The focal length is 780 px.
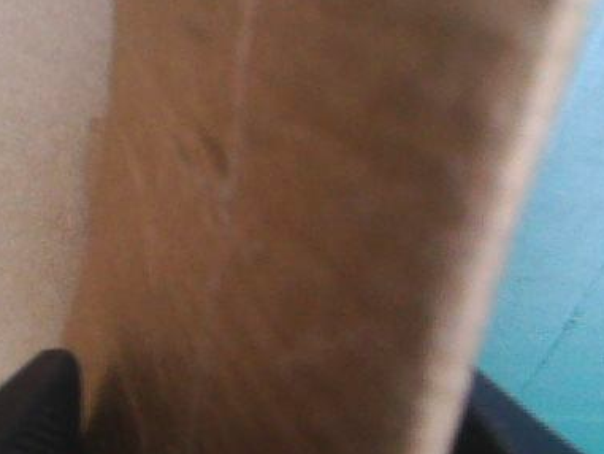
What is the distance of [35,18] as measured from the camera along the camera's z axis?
146 millimetres

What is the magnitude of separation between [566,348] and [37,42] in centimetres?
12.3

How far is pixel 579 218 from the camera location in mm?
158

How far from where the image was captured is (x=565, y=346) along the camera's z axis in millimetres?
167

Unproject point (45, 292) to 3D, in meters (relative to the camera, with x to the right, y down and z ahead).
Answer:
(-0.054, 0.014, 0.163)

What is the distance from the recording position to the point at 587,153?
153mm

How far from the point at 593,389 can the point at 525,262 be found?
3.2cm

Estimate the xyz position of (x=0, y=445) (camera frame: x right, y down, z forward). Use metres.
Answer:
(-0.034, 0.025, 0.088)

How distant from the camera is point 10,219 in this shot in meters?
0.158

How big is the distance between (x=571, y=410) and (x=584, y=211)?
44mm

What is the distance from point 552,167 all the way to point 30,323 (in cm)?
11.1

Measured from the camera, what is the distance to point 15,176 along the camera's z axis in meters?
0.155

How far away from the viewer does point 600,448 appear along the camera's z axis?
0.175m

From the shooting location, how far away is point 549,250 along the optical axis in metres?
0.160

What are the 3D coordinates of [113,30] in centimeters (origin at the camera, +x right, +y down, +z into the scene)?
(-3.6, -3.7, 14.5)

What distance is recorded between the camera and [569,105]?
0.150 meters
